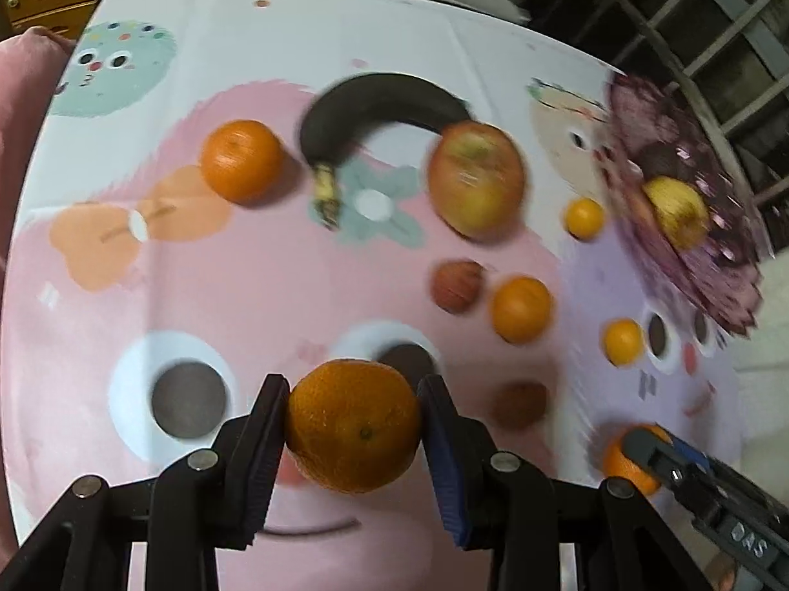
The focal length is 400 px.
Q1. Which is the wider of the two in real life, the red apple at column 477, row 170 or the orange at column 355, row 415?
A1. red apple

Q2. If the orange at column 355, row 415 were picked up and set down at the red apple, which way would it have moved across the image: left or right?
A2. right

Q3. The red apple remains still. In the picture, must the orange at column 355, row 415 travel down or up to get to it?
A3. up

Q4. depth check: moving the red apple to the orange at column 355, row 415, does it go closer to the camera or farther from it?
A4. closer

